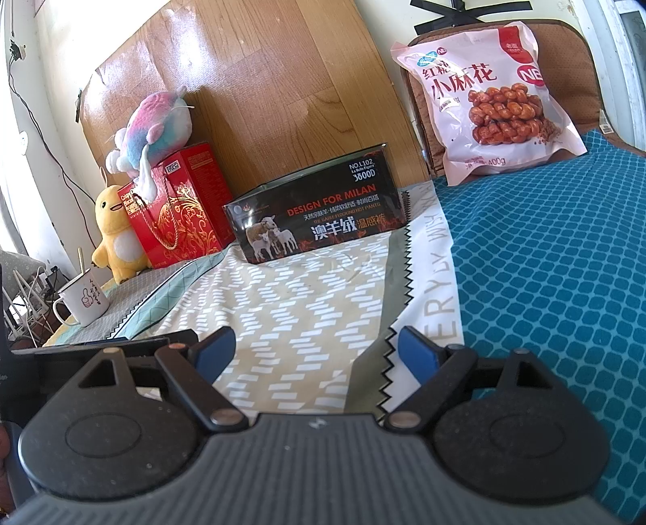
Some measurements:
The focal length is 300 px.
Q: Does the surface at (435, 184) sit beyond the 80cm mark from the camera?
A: no
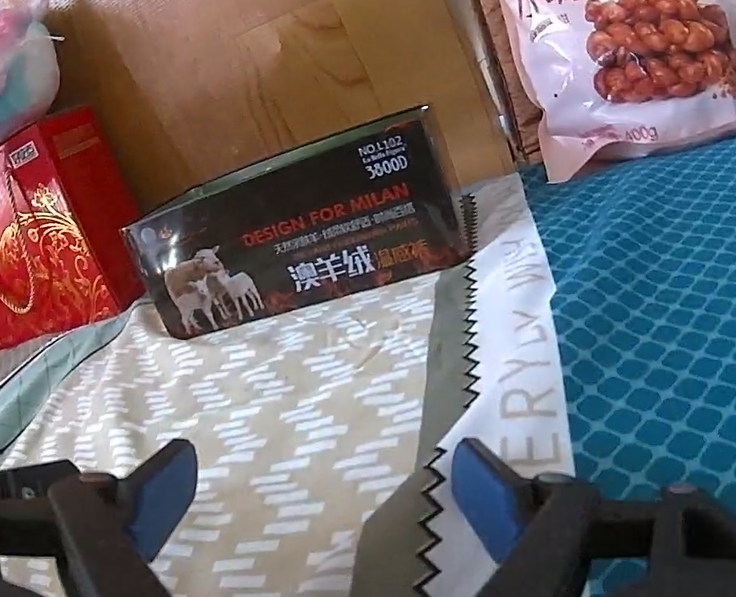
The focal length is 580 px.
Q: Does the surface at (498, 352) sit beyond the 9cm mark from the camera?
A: yes
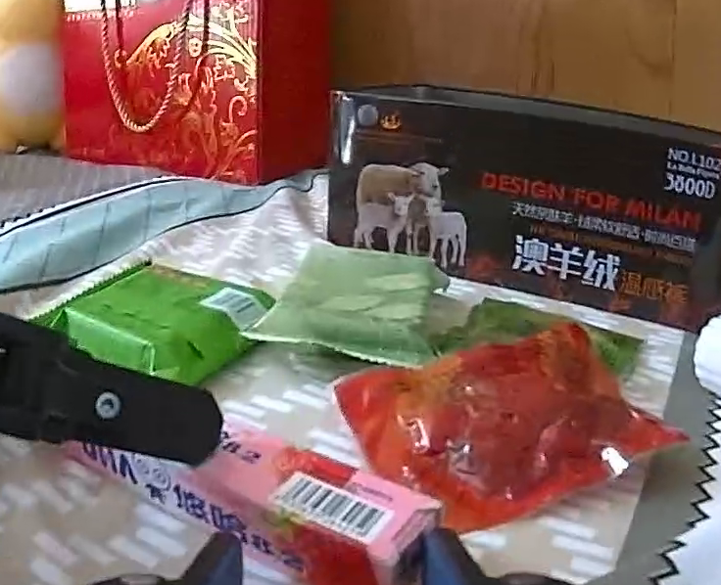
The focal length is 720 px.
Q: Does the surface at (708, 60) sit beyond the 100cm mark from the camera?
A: no
